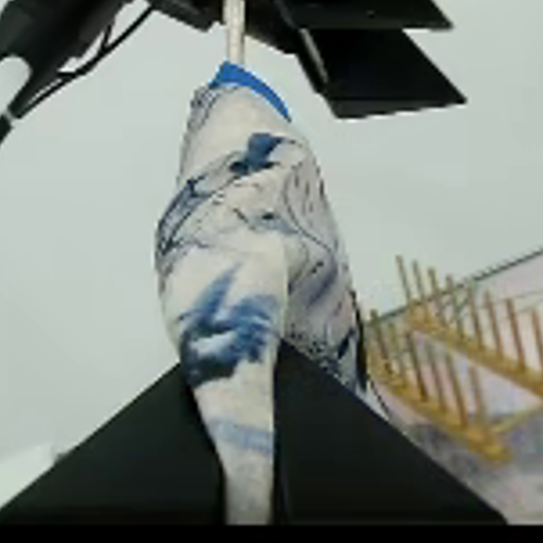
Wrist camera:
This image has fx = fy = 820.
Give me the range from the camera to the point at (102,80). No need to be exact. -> 100 centimetres.
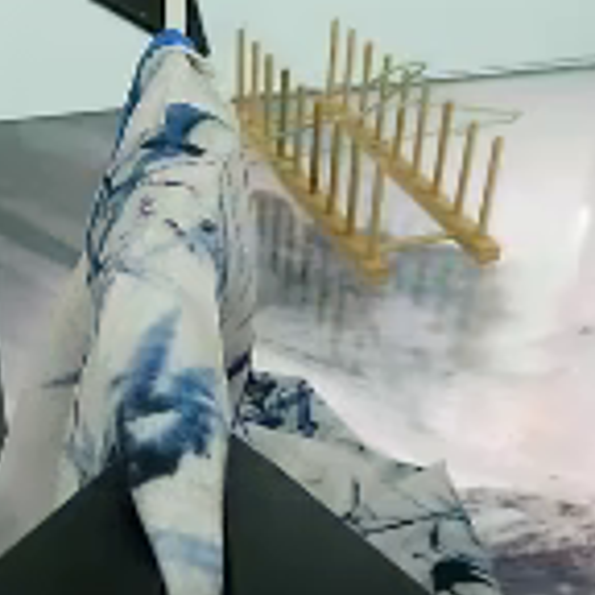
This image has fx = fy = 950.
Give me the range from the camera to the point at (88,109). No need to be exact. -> 107 centimetres.
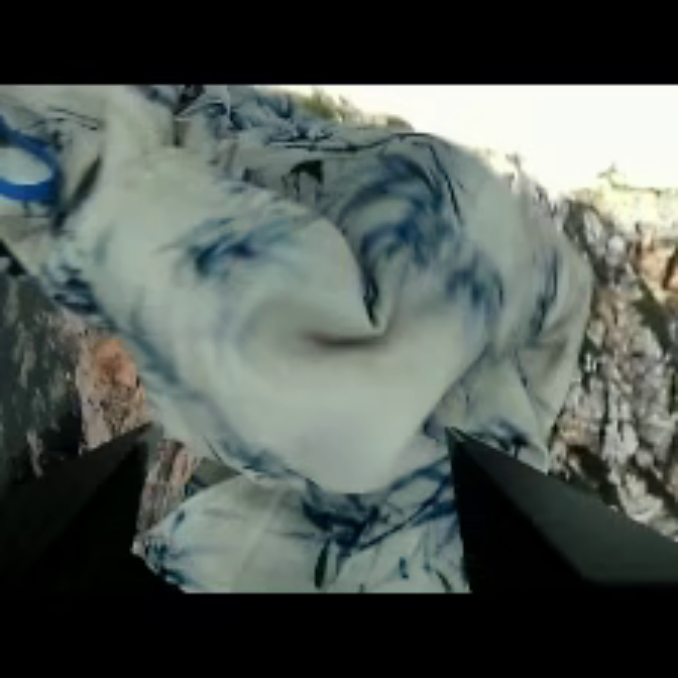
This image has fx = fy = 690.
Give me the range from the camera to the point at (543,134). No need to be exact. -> 39 centimetres.
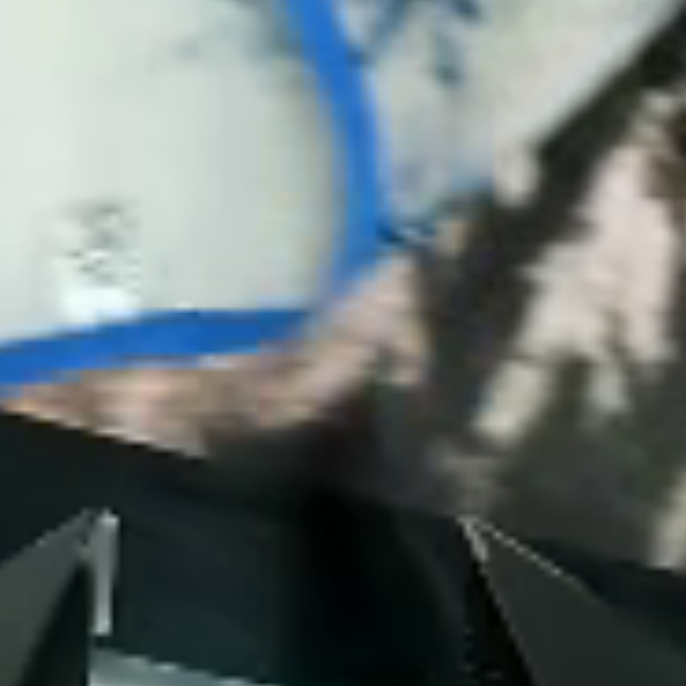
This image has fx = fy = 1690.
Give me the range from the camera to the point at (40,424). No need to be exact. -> 30 centimetres.
